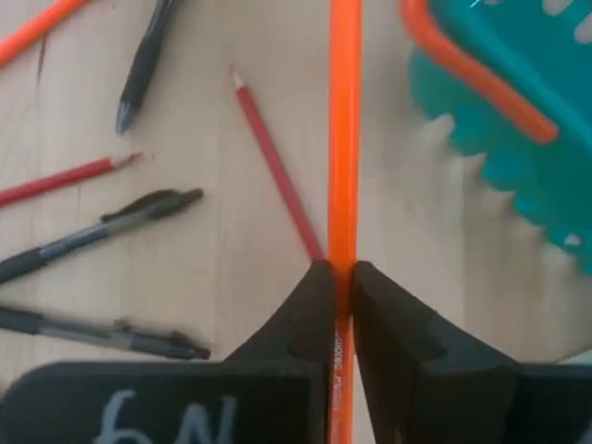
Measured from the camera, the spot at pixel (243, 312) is 21.9 centimeters away.
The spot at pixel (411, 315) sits 7.5 centimeters from the camera.
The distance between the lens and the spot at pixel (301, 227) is 22.3 centimeters.
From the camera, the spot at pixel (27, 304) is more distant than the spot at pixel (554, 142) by 6.6 centimeters.
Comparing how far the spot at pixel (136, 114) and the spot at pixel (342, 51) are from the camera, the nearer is the spot at pixel (342, 51).
